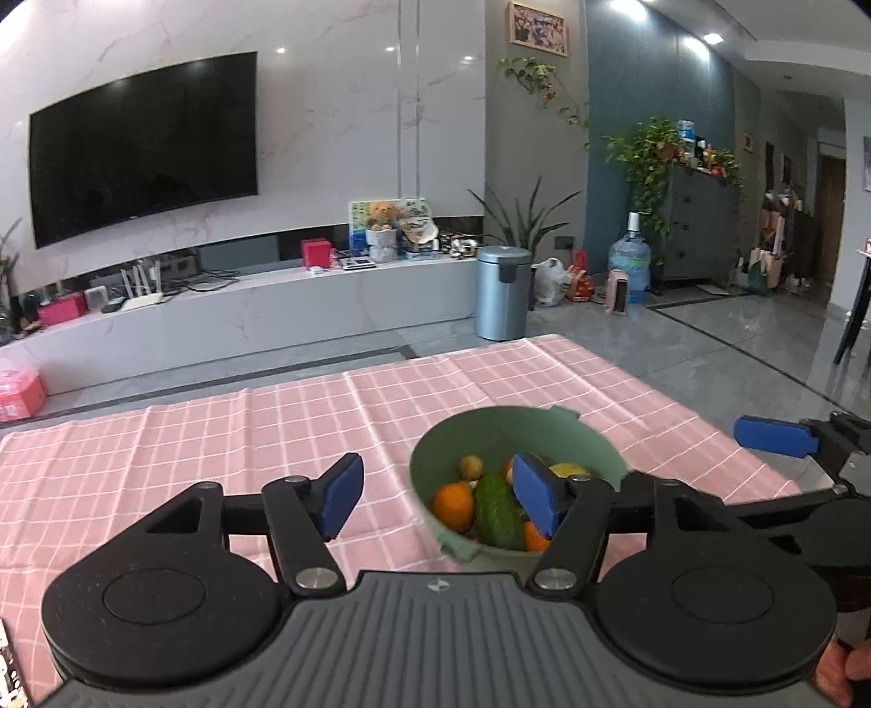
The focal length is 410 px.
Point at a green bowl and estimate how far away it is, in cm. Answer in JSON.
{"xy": [435, 457], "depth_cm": 38.3}
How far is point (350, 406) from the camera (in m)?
0.566
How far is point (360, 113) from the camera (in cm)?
163.0
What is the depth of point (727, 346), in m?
1.745
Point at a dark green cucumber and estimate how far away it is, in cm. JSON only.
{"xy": [498, 512], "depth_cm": 31.1}
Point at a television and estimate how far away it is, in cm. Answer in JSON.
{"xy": [144, 147], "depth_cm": 122.3}
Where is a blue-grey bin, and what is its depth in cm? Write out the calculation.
Pixel: (503, 291)
Opposite edges: (477, 293), (529, 295)
Span in the image = sqrt((529 - 477)^2 + (295 - 293)^2) = 52 px
Physical span ≈ 22.8 cm
Depth = focal length * physical span / span in the image = 410 * 22.8 / 52 = 179.8 cm
